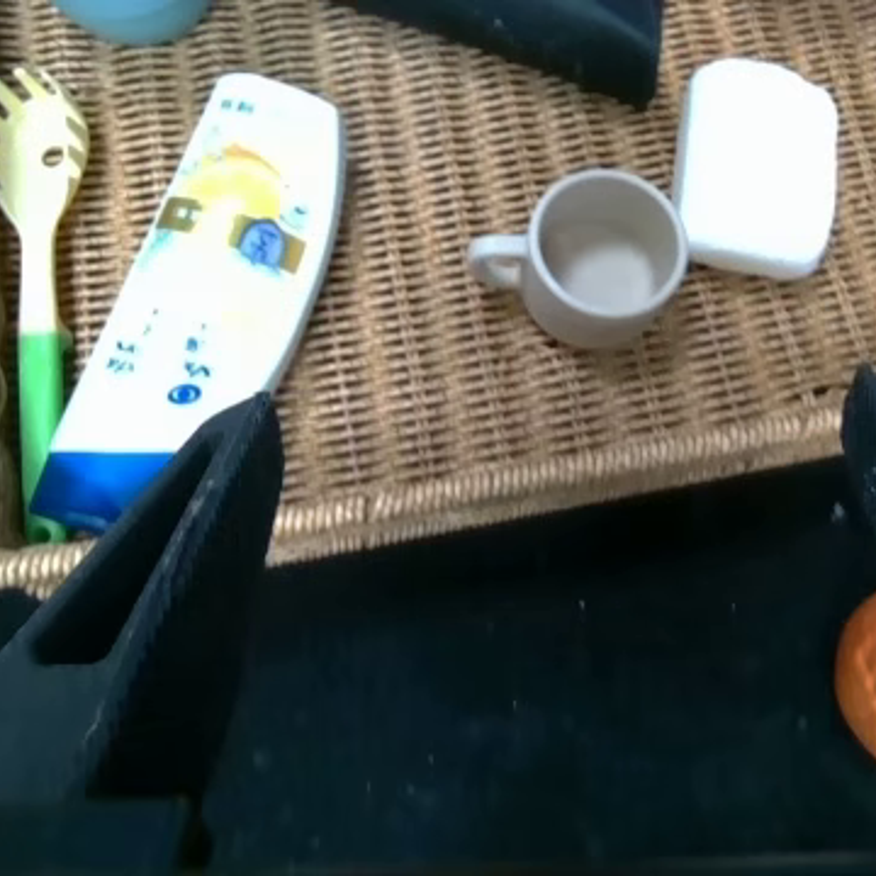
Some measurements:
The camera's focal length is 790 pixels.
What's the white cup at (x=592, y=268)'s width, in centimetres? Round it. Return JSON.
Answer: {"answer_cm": 6}
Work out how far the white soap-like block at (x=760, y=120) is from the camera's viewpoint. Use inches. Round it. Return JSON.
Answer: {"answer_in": 12}
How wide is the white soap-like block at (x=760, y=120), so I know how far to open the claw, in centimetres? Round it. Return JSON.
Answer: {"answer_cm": 6}
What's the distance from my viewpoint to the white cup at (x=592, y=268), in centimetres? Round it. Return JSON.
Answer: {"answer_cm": 30}
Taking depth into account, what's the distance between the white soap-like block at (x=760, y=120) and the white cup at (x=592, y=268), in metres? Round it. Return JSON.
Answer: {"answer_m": 0.08}
